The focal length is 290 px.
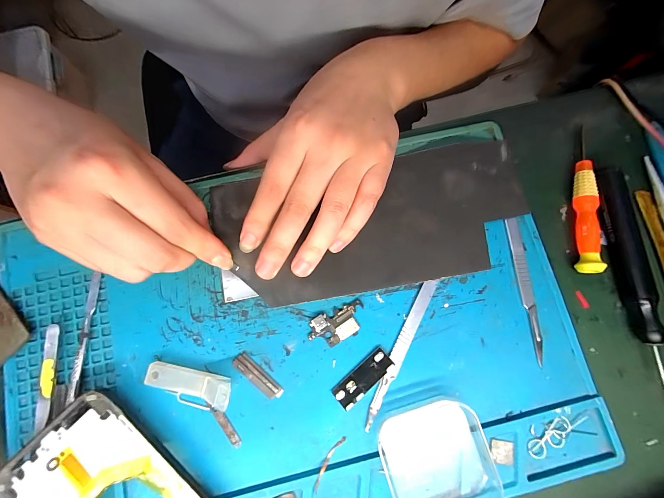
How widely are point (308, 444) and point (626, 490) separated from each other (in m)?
0.206

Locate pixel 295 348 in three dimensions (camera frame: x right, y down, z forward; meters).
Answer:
(-0.025, 0.068, 0.197)

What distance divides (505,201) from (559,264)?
0.058 m

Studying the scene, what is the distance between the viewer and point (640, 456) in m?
0.189

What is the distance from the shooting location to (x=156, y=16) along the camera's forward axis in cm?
24.9

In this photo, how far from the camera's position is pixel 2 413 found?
185 millimetres

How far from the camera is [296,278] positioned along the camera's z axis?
20.3cm

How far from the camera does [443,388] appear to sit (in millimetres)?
191

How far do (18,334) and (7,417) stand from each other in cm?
5.2

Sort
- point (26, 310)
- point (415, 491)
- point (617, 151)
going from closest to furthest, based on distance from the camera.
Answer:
point (415, 491) < point (26, 310) < point (617, 151)

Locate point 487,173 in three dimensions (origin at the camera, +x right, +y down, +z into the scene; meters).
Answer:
(0.115, -0.056, 0.214)

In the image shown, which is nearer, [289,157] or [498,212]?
[289,157]

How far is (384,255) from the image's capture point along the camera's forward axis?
208 mm

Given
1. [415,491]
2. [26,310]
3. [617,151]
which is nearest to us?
[415,491]

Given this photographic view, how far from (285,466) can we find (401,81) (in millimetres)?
281

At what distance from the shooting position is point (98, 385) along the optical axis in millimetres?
190

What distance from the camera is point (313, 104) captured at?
0.185m

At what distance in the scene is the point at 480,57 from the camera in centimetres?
27.9

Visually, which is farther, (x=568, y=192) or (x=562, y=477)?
(x=568, y=192)

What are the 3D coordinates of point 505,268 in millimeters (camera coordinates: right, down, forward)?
(124, 14, 207)

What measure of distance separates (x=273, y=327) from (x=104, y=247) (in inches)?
4.22

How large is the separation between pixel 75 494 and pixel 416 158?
0.983ft
